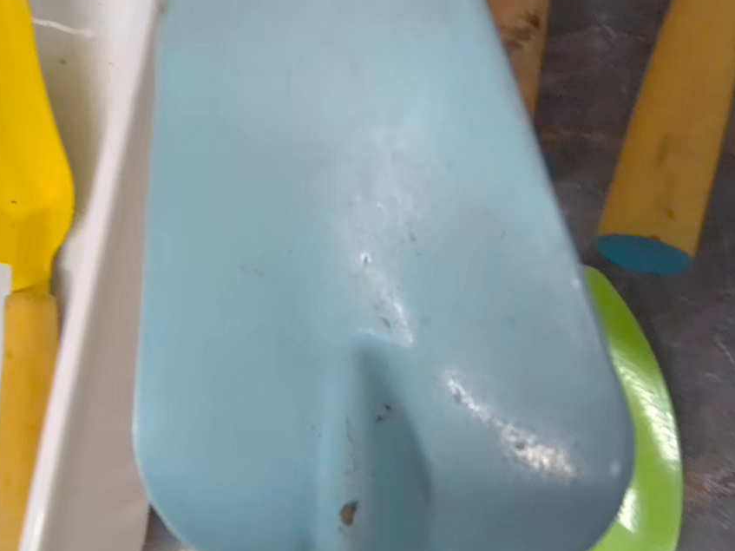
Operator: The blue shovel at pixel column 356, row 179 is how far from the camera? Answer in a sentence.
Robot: From the viewpoint of this photo, the blue shovel at pixel column 356, row 179 is 89 millimetres away.
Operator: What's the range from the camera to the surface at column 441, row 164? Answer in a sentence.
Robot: The range from the camera to the surface at column 441, row 164 is 87 millimetres.
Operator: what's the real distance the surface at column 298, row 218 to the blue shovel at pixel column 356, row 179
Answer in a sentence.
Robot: The surface at column 298, row 218 and the blue shovel at pixel column 356, row 179 sit about 10 millimetres from each other.
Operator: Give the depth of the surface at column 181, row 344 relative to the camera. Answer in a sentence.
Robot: Seen from the camera, the surface at column 181, row 344 lies at a depth of 91 millimetres.
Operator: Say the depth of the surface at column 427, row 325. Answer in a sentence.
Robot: The distance between the lens and the surface at column 427, row 325 is 86 millimetres.
